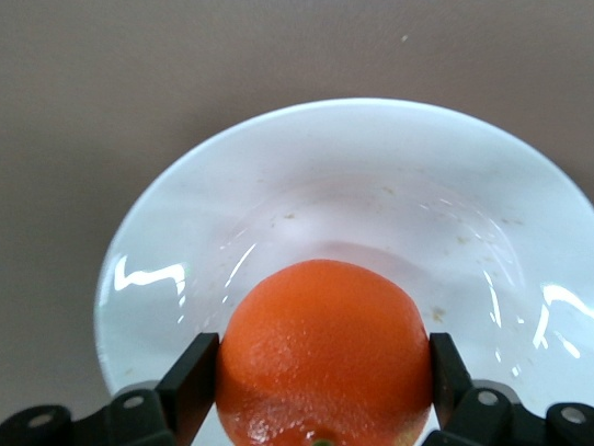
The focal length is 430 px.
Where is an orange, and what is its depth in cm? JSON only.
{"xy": [321, 350], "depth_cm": 12.8}
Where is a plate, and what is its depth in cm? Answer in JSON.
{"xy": [194, 204], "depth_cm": 17.4}
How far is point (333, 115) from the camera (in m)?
0.159
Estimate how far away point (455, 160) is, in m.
0.170
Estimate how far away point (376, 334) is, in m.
0.134
